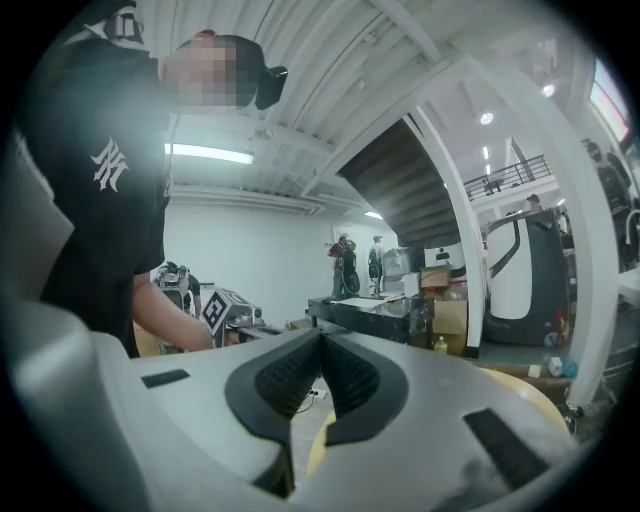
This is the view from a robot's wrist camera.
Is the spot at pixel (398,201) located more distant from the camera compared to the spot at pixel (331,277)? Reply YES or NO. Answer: NO
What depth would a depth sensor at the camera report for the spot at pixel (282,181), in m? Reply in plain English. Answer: It's 2.90 m away.
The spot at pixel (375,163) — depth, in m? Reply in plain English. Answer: It's about 2.17 m away.
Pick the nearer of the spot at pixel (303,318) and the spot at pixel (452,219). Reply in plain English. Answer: Pretty sure it's the spot at pixel (452,219).
